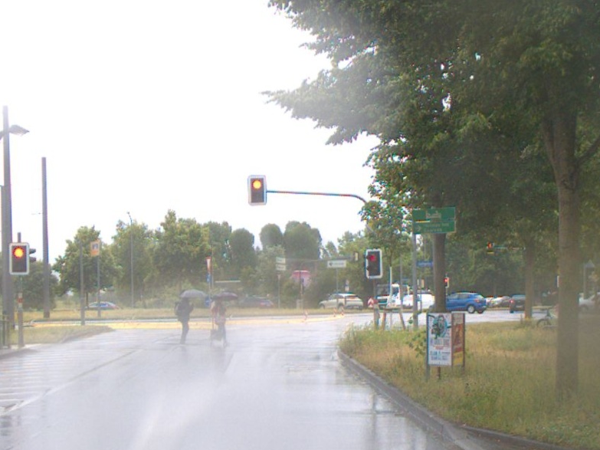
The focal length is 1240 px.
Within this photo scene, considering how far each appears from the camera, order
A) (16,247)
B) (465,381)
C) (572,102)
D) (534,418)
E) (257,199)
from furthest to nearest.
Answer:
(257,199), (16,247), (465,381), (572,102), (534,418)

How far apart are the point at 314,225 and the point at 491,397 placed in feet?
211

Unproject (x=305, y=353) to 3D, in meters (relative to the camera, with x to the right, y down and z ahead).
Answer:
(0.28, 6.44, 64.65)

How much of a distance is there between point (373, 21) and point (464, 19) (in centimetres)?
220

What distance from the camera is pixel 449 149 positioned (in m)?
23.2

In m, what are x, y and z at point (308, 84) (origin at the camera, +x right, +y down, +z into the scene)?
(0.17, -2.74, 25.65)

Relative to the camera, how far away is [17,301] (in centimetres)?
3921

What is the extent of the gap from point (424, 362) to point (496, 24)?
9315mm

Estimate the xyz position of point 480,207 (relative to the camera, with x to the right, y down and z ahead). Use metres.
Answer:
(3.88, -0.36, 26.79)

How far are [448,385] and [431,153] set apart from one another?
5.79 meters

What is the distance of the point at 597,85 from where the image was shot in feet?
49.1

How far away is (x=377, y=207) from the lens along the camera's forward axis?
117 feet

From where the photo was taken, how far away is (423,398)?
730 inches

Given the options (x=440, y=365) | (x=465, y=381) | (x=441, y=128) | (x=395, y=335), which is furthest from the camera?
(x=395, y=335)

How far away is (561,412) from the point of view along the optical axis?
14470 millimetres

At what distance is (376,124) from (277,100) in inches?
99.7

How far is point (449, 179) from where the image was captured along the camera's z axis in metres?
23.8

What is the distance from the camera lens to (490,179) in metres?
23.8

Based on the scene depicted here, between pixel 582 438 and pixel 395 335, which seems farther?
pixel 395 335

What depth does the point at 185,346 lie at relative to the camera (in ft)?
133

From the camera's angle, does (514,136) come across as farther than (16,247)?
No

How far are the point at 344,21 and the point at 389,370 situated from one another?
9962mm

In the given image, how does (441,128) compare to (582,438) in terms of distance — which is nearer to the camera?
(582,438)
